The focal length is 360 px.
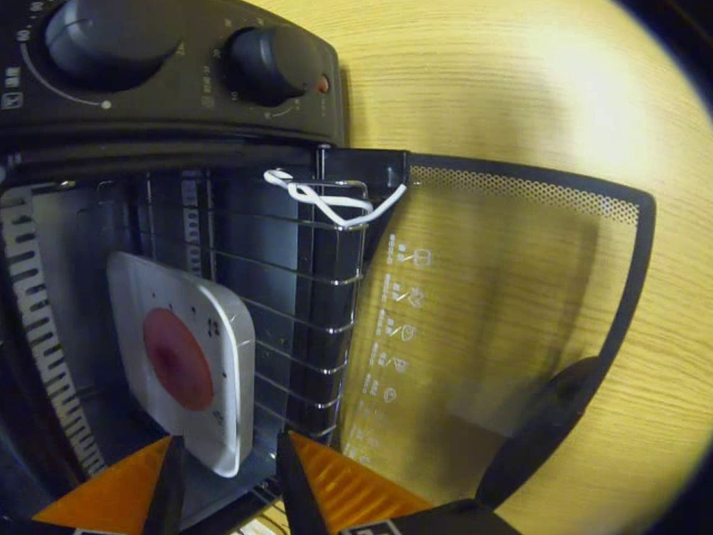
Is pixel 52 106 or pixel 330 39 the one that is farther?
pixel 330 39

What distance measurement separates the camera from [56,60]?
54 mm

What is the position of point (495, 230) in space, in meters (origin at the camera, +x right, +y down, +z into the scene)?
(0.075, -0.022, 0.178)

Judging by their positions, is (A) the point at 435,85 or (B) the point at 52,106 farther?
(A) the point at 435,85

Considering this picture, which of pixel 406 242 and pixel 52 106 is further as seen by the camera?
pixel 406 242

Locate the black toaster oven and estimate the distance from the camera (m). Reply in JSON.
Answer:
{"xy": [129, 99], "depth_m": 0.079}

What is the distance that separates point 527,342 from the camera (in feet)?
0.58

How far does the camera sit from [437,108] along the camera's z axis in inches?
7.00

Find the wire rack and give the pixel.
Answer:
(308, 311)

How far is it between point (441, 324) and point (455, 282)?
28mm

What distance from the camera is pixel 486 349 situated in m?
0.19

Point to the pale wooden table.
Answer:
(452,11)

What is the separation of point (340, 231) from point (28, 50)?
142 mm

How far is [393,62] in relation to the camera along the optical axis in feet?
0.59

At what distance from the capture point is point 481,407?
190 millimetres

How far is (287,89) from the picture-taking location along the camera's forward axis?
12.0cm

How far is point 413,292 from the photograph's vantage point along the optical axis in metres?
0.20

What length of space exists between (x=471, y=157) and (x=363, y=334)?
131mm

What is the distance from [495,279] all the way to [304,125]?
0.13 metres

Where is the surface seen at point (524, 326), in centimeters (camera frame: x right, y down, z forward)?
(9.5, 3.3, 17.7)
